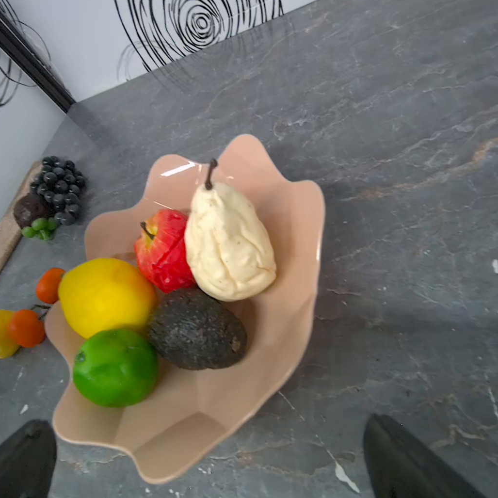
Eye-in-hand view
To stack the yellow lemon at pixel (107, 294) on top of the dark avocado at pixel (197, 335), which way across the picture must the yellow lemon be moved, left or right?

Right

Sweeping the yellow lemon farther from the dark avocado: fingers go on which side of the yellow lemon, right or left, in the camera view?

Right

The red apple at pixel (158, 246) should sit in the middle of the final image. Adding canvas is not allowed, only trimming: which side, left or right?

Right

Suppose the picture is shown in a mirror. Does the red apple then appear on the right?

Yes

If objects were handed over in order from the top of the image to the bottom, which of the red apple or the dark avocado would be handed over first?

The red apple

